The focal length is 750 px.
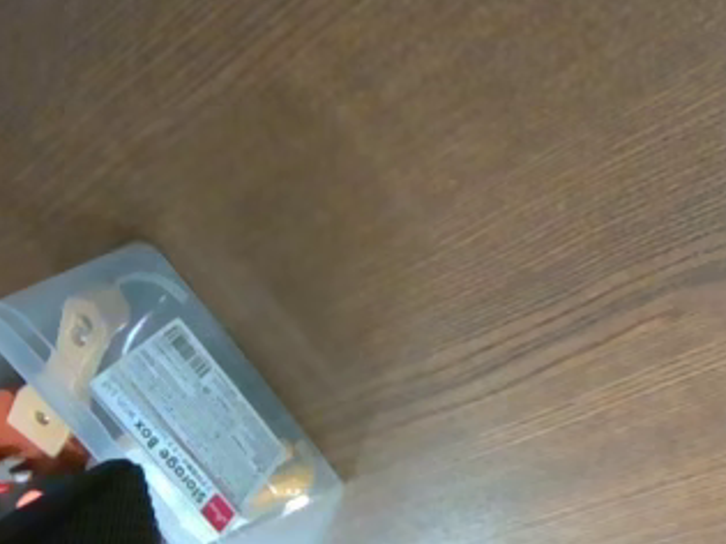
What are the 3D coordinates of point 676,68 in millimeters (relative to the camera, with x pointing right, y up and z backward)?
(112, 73, -249)

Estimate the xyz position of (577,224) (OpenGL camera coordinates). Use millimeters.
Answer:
(86, 19, -289)

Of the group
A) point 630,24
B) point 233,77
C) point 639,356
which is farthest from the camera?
point 233,77

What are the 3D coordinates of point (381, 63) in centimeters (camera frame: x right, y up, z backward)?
(0.8, 8.3, -29.6)

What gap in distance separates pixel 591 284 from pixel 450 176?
0.238 feet

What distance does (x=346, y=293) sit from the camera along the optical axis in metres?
0.348

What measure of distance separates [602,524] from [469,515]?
6.6 cm

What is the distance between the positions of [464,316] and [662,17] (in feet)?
0.490

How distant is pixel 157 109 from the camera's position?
349 mm

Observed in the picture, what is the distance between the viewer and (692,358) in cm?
29.1

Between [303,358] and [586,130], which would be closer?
[586,130]

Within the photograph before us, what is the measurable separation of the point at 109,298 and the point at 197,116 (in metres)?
0.086

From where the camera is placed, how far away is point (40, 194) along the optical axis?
39.9 centimetres

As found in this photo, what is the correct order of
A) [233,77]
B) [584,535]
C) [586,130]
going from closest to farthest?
[586,130] < [233,77] < [584,535]

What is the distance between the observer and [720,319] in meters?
0.279

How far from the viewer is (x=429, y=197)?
1.020 ft

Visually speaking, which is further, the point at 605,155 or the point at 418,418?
the point at 418,418

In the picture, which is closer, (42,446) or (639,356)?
(639,356)

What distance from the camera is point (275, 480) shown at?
1.167 feet

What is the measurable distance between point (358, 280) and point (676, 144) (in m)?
0.151

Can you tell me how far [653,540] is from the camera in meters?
0.334

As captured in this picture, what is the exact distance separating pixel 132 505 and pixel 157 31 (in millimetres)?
273

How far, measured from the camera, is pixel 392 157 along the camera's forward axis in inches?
12.23
